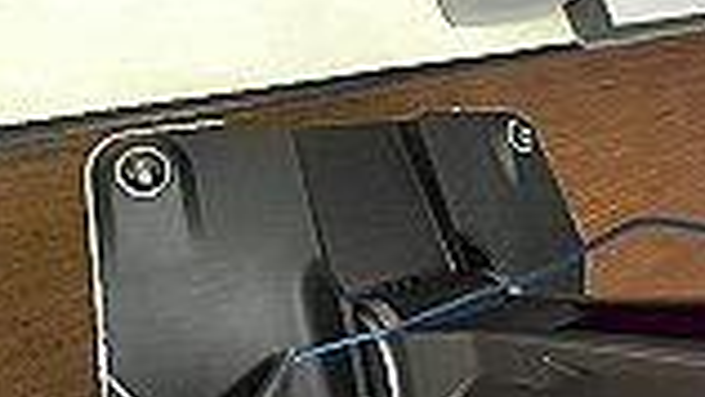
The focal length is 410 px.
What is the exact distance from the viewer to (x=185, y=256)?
419 mm

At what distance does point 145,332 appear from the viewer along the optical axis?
39.0cm

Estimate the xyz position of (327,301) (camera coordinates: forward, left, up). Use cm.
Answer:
(43.8, 2.7, -11.1)

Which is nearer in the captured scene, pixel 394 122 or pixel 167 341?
pixel 167 341

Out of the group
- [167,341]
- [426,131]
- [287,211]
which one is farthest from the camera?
[426,131]

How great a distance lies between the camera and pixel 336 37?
89.1 cm

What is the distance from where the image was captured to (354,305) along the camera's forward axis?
0.41 meters

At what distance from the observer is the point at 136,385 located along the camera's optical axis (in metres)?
0.38

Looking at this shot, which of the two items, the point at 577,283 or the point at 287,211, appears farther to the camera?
the point at 577,283

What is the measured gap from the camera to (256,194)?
0.46 metres

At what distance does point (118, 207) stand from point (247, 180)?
133 millimetres

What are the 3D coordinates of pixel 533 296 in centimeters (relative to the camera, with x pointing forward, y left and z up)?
(38.9, -17.3, -9.4)

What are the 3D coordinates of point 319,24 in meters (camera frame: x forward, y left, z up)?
(0.881, 0.073, 0.381)

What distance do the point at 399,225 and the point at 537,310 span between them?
227 millimetres

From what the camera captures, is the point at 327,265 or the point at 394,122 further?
the point at 394,122

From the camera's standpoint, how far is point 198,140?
460 millimetres

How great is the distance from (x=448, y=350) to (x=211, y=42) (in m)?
0.73

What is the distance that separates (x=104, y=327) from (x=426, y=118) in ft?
1.53

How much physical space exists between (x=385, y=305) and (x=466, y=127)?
333 millimetres

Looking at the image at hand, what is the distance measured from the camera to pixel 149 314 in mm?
395

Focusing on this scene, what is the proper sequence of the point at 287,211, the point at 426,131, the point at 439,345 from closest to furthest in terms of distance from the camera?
the point at 439,345 → the point at 287,211 → the point at 426,131

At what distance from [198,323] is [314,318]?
117 mm

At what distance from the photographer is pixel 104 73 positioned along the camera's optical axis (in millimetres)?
724
